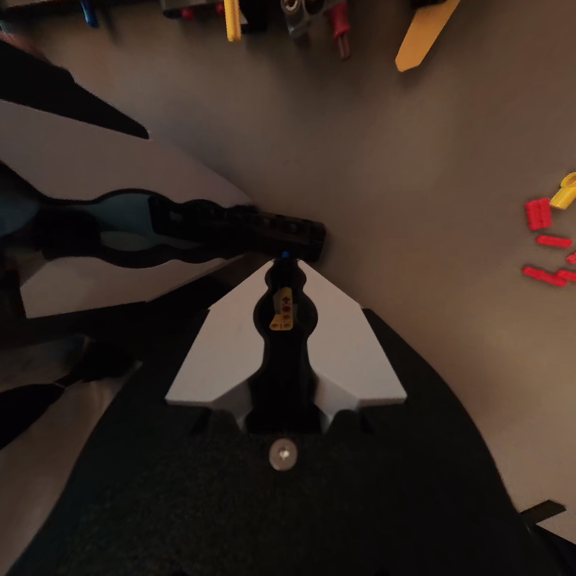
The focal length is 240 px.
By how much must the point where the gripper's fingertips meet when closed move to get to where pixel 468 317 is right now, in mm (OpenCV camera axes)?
(121, 35, 8)

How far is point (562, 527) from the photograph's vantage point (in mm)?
250

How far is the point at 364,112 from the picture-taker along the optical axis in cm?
12.0

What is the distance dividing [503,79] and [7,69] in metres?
0.177

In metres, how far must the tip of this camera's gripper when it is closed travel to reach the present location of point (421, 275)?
0.086

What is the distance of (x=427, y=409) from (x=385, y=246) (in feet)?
0.348

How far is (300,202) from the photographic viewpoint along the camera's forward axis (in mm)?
144

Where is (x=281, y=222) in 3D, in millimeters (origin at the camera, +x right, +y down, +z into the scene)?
(-4, -38, 141)

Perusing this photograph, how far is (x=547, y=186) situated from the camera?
12.2cm

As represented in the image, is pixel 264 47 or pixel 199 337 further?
pixel 264 47

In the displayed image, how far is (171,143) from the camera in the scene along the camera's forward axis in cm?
14.0

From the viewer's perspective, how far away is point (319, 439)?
2.04 inches

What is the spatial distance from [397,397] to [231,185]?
0.390ft

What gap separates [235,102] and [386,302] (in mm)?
148

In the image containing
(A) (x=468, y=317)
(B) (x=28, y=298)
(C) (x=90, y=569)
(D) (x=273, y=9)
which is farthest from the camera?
(A) (x=468, y=317)

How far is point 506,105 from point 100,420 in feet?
0.635

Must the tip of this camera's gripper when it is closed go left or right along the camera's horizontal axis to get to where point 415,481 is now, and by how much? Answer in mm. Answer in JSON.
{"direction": "right", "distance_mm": 25}

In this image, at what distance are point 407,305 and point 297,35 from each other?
15.4 cm

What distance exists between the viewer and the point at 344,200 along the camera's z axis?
0.459ft

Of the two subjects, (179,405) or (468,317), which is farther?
(468,317)

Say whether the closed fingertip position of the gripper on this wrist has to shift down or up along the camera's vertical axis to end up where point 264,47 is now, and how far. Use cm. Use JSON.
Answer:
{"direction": "up", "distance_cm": 9.8}

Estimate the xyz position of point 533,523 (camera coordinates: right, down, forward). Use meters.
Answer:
(0.250, 0.240, 0.246)

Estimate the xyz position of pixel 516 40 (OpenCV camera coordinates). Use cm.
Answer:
(9.5, -10.3, 10.1)

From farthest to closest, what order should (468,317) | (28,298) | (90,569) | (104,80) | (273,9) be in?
(468,317)
(104,80)
(273,9)
(28,298)
(90,569)

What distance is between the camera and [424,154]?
0.124m

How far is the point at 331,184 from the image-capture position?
0.449 feet
